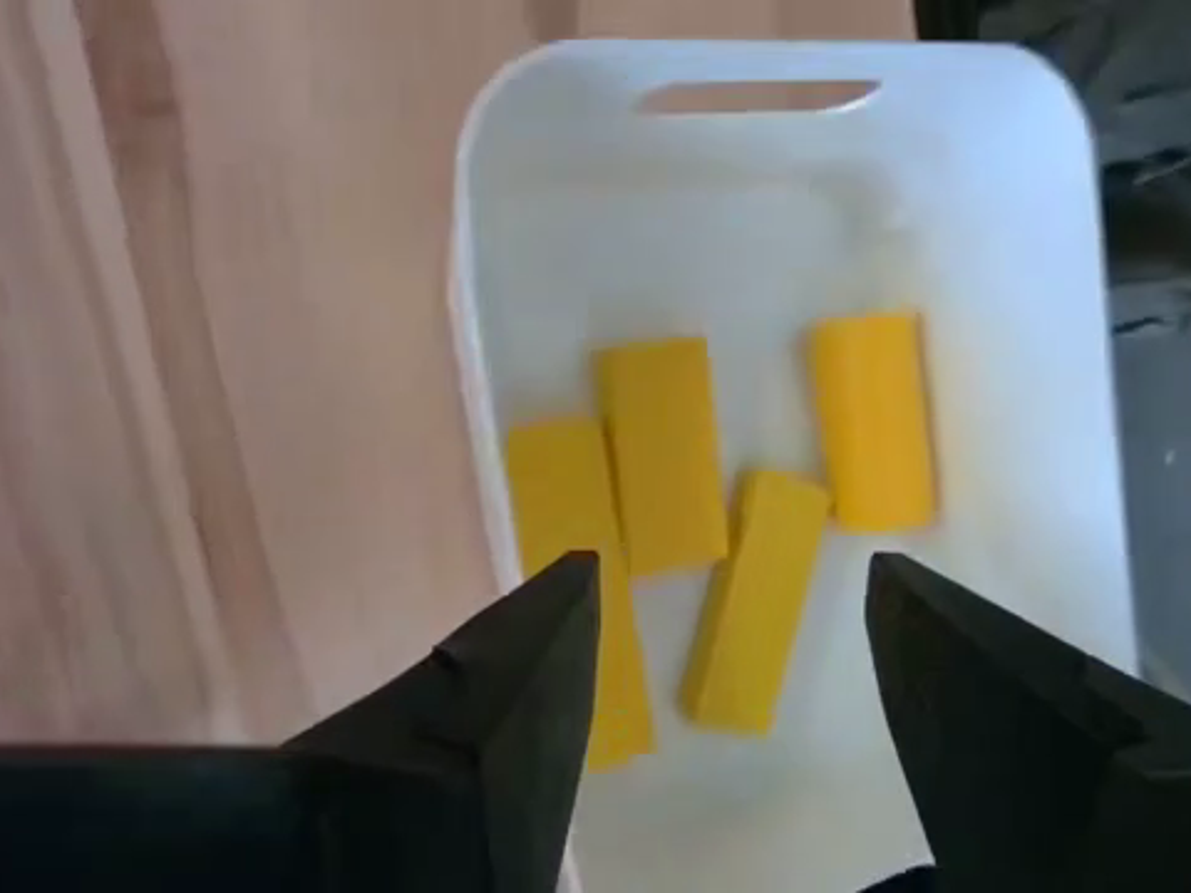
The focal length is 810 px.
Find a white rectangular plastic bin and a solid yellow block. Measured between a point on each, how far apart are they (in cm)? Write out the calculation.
White rectangular plastic bin: pixel (730, 224), depth ≈ 22.8 cm
Solid yellow block: pixel (869, 380), depth ≈ 22.9 cm
Difference in the image plane ≈ 5.9 cm
Depth difference = 22.9 − 22.8 = 0.1 cm
Straight-line distance = √(difference in the image plane² + depth difference²) = √(5.9² + 0.1²) = 5.9 cm
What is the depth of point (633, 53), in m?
0.14
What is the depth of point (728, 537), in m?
0.23
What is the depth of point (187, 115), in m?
0.19
